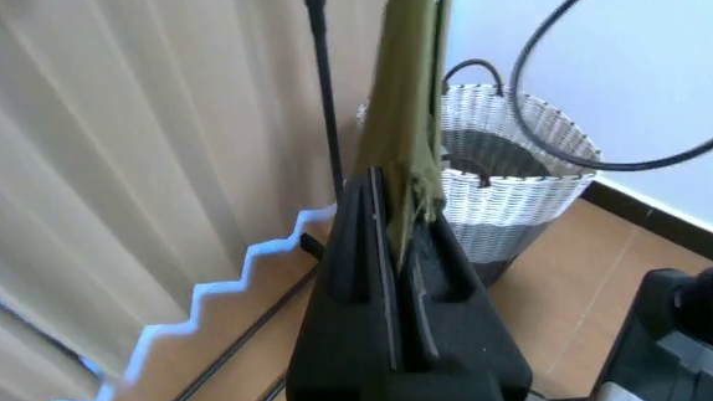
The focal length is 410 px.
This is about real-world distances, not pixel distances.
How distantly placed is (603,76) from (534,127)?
1.040 ft

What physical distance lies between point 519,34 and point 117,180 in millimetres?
1147

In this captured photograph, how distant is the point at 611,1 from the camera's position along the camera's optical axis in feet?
3.37

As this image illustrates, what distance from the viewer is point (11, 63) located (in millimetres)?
577

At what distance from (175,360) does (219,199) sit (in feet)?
1.41

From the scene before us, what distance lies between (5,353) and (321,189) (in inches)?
31.33

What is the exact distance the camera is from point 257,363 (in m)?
1.01

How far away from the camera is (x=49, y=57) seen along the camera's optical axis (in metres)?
0.62

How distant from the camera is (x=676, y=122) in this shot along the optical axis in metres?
1.06

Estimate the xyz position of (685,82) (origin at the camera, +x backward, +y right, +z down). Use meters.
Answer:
(-1.001, 0.809, -0.291)

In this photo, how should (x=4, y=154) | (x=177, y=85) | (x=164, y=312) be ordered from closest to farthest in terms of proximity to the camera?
(x=4, y=154) → (x=177, y=85) → (x=164, y=312)

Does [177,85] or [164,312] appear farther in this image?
[164,312]

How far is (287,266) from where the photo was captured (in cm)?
120.0

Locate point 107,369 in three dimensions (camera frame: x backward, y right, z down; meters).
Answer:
(-0.949, -0.588, 0.399)

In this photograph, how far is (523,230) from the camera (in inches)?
34.74

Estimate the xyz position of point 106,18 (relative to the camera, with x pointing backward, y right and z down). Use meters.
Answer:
(-0.599, -0.375, -0.274)

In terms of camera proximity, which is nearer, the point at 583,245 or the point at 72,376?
the point at 72,376

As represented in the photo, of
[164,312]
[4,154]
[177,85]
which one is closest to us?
[4,154]

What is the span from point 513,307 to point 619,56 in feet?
2.37

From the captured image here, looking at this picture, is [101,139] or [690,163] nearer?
[101,139]

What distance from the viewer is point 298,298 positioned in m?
1.13

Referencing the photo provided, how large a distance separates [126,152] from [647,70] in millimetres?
1244

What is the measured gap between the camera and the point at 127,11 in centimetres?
64.6
